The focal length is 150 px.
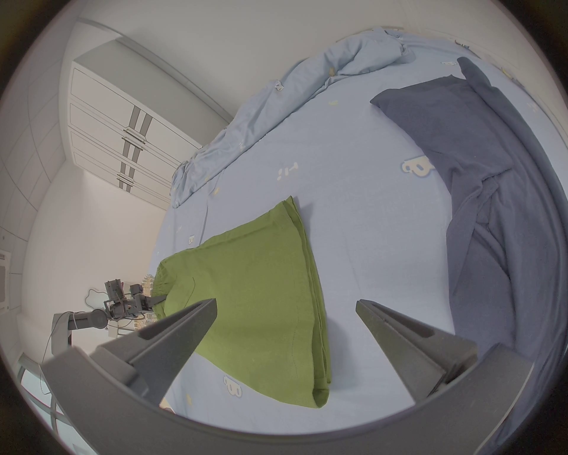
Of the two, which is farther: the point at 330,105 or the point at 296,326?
the point at 330,105

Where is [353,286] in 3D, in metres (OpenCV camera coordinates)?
(0.076, 0.063, 0.150)

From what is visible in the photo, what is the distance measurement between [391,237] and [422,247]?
34mm

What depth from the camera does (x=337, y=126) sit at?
262mm

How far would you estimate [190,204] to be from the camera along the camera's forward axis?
2.151 feet

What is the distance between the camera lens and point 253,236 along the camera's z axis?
0.874ft

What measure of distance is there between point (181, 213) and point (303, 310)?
79.9 cm

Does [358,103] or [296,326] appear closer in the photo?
[296,326]

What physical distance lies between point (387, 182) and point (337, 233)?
93 millimetres

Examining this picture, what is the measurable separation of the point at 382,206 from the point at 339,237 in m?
0.064

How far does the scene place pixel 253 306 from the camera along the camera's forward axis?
203 millimetres

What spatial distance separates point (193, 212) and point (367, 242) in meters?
0.633

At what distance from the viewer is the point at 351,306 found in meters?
0.143

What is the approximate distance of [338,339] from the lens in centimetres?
13.4

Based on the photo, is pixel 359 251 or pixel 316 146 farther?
pixel 316 146

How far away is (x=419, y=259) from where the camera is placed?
11.9 cm

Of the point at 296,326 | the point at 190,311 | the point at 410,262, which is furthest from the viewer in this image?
the point at 296,326

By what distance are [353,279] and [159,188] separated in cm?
215.7

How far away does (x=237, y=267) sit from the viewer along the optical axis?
25.7 centimetres

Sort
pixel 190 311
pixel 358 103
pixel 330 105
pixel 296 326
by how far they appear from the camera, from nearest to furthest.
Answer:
pixel 190 311, pixel 296 326, pixel 358 103, pixel 330 105

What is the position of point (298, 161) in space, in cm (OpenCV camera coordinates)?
(2.9, -13.0, 28.8)

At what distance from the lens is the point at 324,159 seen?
0.811 feet

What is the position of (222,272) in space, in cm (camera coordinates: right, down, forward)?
(-11.6, 8.6, 27.5)
